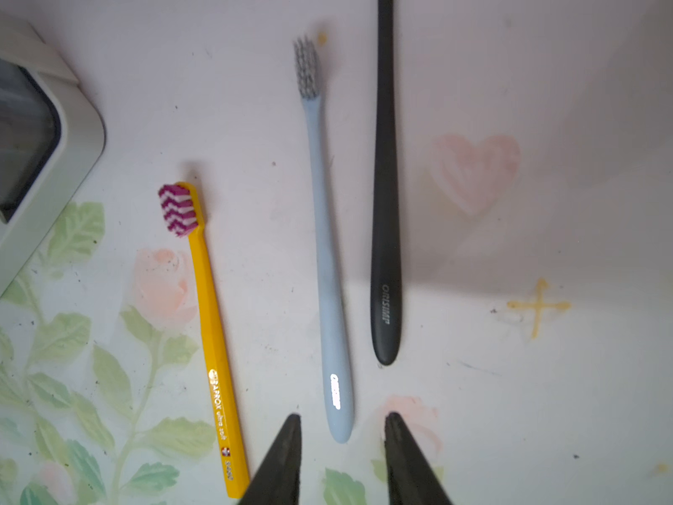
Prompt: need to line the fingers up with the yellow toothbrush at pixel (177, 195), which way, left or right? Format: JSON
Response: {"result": "left"}

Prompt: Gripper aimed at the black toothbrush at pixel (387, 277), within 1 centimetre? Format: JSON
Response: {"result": false}

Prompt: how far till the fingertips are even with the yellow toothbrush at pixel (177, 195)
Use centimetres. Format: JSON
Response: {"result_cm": 7.2}

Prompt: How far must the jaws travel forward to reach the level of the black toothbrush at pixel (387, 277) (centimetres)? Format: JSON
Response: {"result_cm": 5.6}

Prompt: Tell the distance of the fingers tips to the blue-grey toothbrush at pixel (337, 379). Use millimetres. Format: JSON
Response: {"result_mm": 60}

